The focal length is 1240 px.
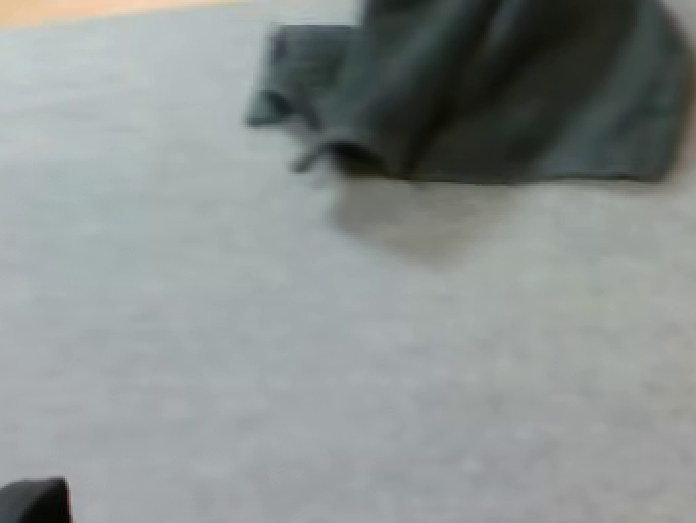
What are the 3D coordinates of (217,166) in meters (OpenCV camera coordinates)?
(-0.070, -0.051, 0.667)

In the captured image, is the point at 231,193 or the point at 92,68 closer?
the point at 231,193

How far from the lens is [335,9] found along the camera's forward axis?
74.0 centimetres

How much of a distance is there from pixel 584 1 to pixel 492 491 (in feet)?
0.919

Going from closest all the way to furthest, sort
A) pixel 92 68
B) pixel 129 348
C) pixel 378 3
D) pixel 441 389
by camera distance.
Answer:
pixel 441 389, pixel 129 348, pixel 378 3, pixel 92 68

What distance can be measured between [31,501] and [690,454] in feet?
1.316

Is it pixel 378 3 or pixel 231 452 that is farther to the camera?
pixel 378 3

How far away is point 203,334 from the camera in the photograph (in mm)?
582

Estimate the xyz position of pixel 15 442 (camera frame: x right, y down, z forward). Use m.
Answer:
(-0.149, 0.081, 0.567)

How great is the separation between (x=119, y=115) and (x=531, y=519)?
0.375 meters

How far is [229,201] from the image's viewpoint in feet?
2.112

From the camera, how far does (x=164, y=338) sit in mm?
588

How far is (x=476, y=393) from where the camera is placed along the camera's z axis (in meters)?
0.513

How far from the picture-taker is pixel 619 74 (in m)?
0.609

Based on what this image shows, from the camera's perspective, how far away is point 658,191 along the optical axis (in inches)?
22.24

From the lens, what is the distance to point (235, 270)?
0.605 metres

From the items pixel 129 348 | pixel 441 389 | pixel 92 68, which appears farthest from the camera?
pixel 92 68

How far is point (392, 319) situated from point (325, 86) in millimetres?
160

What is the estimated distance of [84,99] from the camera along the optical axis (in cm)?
74.6

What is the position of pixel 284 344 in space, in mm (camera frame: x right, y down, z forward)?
(-29, 37, 563)

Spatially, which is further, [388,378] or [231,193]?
[231,193]

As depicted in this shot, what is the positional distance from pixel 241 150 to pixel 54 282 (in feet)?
0.396

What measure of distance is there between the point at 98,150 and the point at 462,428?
305mm
